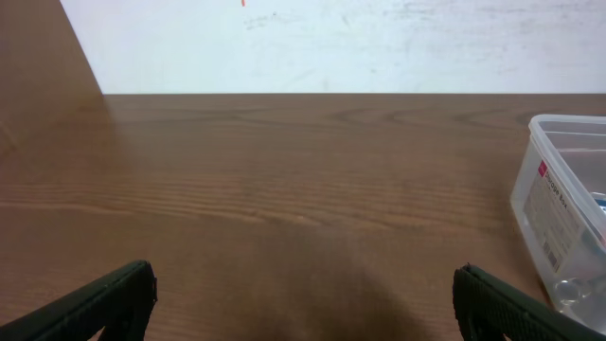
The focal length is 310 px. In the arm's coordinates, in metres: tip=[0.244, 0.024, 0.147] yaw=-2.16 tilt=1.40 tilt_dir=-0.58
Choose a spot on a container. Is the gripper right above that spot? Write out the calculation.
Container: pixel (559, 194)
Going straight down, the gripper lands: below the picture
Error right in the picture ~ 0.184 m
Error up in the picture ~ 0.116 m
Picture right, in the arm's axes = (cos(yaw), sin(yaw)) = (cos(-2.16), sin(-2.16)) = (-0.556, -0.831)
Picture up, in the arm's axes = (-sin(yaw), cos(yaw)) = (0.831, -0.556)
Move = error right * picture right + error up * picture up = 0.184 * (-0.556, -0.831) + 0.116 * (0.831, -0.556) = (-0.006, -0.217) m
Target = tip + move = (0.244, 0.024) + (-0.006, -0.217) = (0.238, -0.193) m
Distance to move = sqrt((-0.006)**2 + (-0.217)**2) = 0.217 m
Lined up (within 0.02 m)? 0.217 >= 0.02, so no
